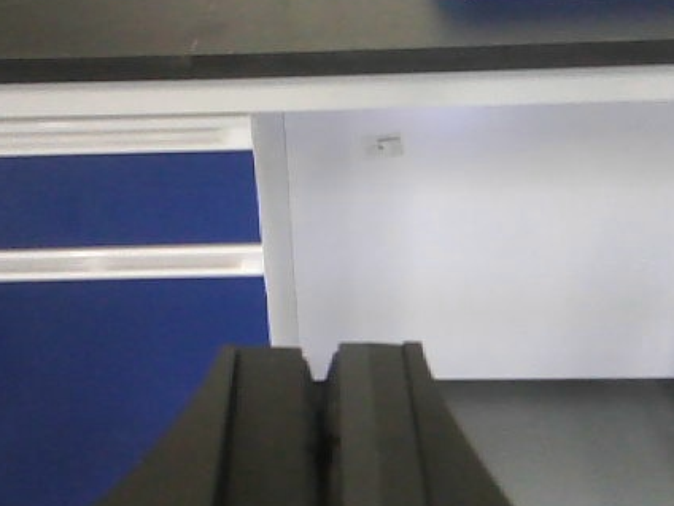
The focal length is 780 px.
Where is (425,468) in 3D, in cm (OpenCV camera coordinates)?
(1.0, 2.4, 8.8)

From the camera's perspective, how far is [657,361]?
133.6cm

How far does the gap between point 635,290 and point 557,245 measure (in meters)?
0.157

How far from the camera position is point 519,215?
1176 millimetres

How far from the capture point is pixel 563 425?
4.279 ft

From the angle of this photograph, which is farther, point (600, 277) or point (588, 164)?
point (600, 277)

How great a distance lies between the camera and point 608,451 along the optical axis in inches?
49.70

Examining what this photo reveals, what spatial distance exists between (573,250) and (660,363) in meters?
0.286

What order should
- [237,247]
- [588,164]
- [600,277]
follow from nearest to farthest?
[237,247]
[588,164]
[600,277]

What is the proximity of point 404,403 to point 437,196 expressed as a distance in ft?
3.517

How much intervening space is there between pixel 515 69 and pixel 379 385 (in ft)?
1.989

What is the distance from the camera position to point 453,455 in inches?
3.60

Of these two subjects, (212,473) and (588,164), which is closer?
(212,473)

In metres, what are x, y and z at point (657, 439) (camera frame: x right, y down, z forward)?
(0.502, 0.293, 1.278)

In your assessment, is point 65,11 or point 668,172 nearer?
point 65,11

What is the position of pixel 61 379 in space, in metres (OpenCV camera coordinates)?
(-0.312, 0.142, 0.889)

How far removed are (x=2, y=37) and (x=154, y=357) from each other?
371 millimetres

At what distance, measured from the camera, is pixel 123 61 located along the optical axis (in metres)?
0.661

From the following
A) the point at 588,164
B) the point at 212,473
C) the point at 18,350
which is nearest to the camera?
the point at 212,473

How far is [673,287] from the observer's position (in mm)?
1251

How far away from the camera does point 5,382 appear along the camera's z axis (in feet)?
2.927

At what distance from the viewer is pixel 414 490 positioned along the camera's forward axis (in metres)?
0.085

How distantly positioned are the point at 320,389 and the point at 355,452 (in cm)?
1.9
